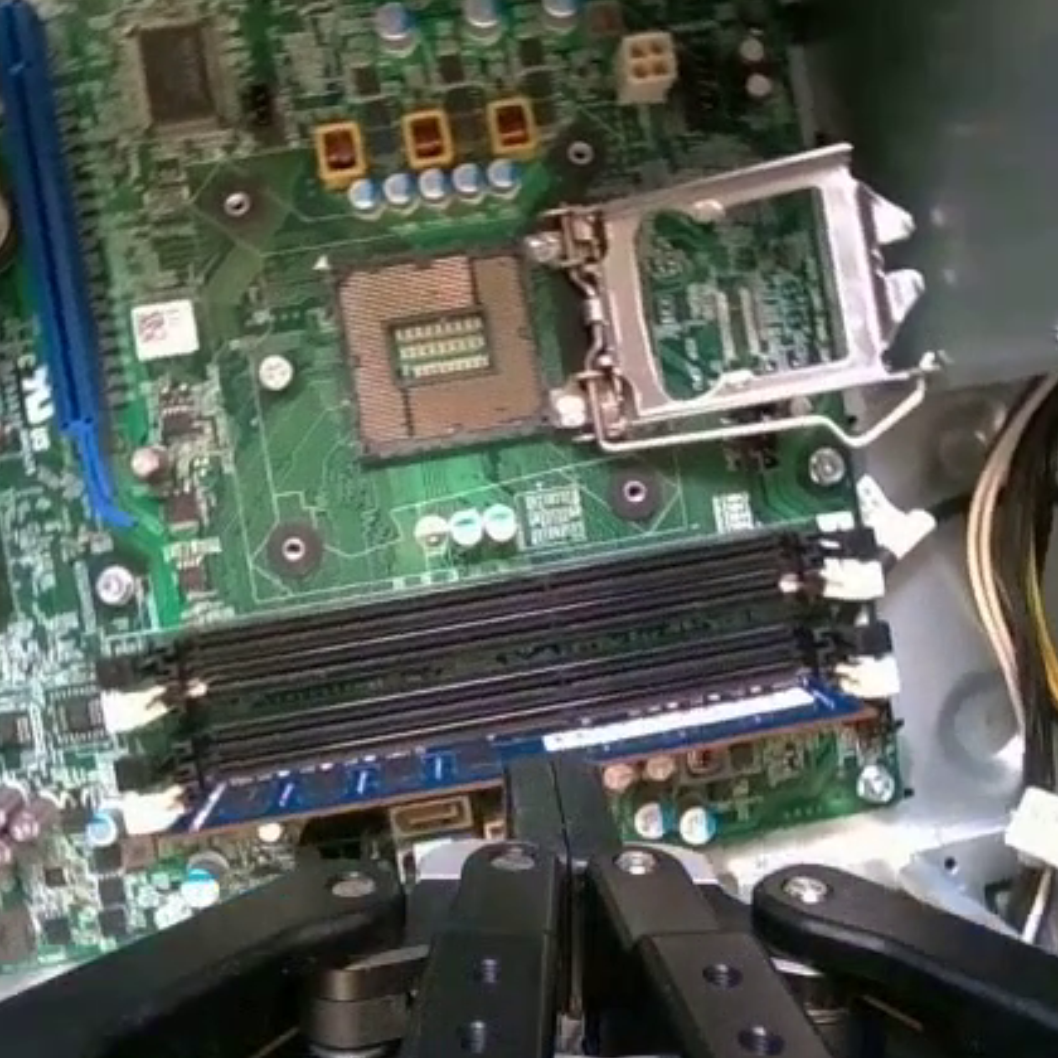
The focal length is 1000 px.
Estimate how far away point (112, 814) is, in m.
0.214
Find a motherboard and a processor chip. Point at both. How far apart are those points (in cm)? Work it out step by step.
Motherboard: at (283, 321), depth ≈ 21.5 cm
Processor chip: at (439, 331), depth ≈ 21.6 cm
Gap across the image ≈ 3.4 cm
Depth gap = 21.6 - 21.5 = 0.1 cm
Total distance = √(gap across the image² + depth gap²) = √(3.4² + 0.1²) = 3.4 cm
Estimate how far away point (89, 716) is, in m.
0.214
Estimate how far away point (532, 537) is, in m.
0.219
